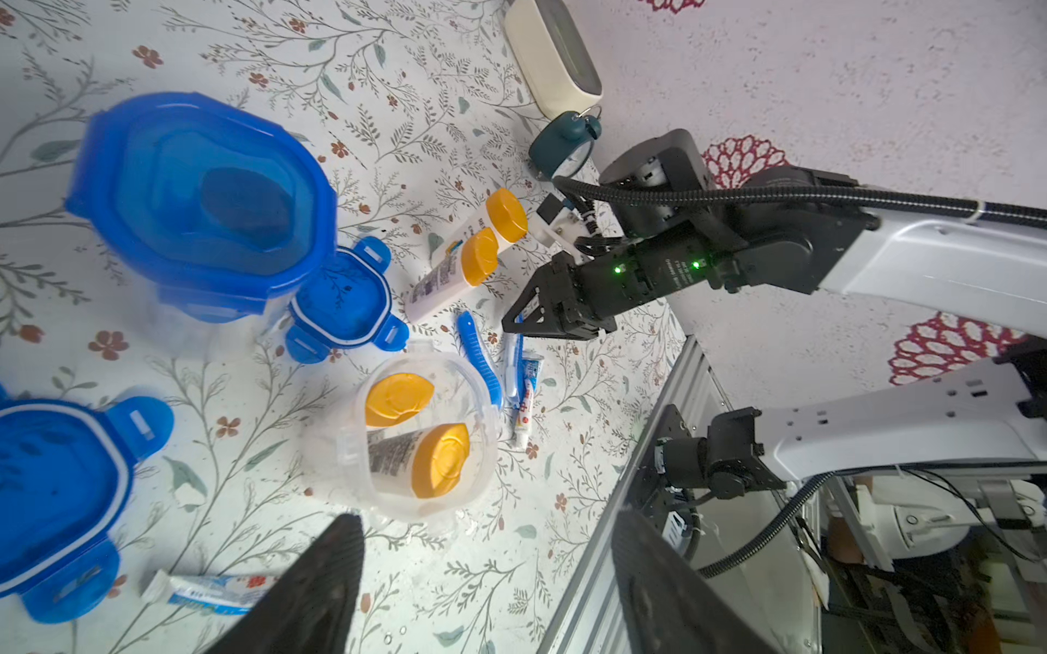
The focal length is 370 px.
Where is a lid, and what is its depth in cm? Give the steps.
Location: (507, 212)
Edges: (493, 193), (522, 237)
Apparent span = √((522 − 493)² + (237 − 193)²) = 53 px
Physical span ≈ 4.2 cm
Depth = focal length × physical span / apparent span = 370 × 4.2 / 53 = 29.3 cm
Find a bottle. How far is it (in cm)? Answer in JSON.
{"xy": [470, 264], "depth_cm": 27.3}
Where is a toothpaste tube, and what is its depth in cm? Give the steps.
Location: (532, 362)
Edges: (517, 448), (532, 353)
Apparent span = √((532 − 517)² + (448 − 353)²) = 96 px
Physical span ≈ 10.0 cm
Depth = focal length × physical span / apparent span = 370 × 10.0 / 96 = 38.5 cm
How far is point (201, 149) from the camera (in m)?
0.155
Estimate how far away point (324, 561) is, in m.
0.074
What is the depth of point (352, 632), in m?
0.249
